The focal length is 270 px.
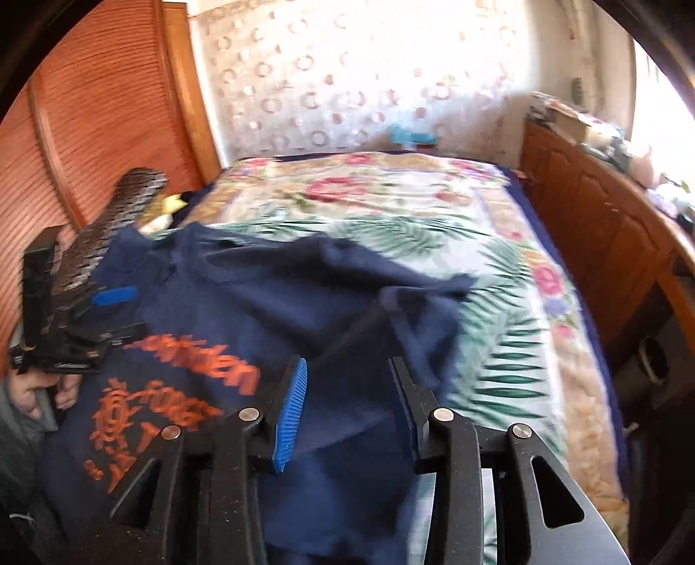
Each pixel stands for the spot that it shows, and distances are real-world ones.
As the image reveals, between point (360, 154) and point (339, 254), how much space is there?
3.920ft

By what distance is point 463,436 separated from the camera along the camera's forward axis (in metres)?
0.062

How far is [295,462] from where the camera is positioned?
120 mm

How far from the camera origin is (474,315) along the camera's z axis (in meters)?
0.184

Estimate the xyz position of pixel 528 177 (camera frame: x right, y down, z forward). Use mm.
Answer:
(1250, -813, 1391)

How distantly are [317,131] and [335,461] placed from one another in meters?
2.030

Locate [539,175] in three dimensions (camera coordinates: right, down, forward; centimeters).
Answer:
(122.8, -76.9, 124.1)

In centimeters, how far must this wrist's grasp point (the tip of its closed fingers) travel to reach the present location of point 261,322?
8.9

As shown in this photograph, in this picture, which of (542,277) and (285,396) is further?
(542,277)

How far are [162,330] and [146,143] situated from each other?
112.0 centimetres

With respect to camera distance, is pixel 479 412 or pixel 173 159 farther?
pixel 173 159

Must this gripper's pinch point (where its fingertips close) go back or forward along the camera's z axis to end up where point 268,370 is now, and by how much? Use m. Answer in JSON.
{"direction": "forward", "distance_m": 0.035}

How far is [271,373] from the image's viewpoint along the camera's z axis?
6.40 inches

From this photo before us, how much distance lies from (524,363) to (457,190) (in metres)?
0.902

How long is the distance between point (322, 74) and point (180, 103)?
983mm

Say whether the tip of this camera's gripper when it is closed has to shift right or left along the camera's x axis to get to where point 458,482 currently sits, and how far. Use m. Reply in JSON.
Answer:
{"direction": "right", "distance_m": 0.025}

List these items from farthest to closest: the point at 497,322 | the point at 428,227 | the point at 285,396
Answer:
the point at 428,227, the point at 497,322, the point at 285,396

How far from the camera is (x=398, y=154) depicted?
1.154 m

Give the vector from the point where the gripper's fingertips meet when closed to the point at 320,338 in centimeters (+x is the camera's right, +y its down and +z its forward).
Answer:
(-1.7, -0.9, 4.5)

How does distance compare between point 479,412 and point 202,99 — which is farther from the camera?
point 202,99

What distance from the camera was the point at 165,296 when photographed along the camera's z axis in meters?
0.229

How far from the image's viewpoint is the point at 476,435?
0.062 m

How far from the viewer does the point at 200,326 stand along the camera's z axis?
0.195 m

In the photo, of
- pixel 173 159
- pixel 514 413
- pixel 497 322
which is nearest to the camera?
pixel 514 413

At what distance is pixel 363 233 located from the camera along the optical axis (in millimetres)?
261

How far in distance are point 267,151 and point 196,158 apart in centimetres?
86.3

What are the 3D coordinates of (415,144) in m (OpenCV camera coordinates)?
(0.449, -0.976, 1.484)
